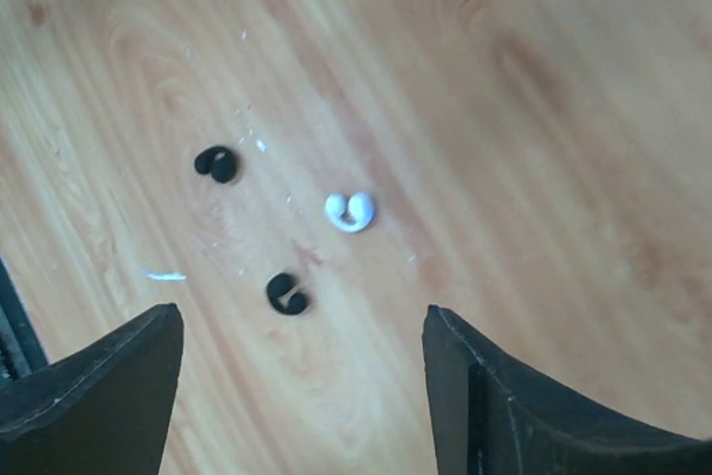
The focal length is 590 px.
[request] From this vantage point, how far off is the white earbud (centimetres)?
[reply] Relative to the camera, the white earbud sits at a depth of 34.7 cm.
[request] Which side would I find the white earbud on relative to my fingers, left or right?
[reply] To center on the white earbud, the arm must translate right.
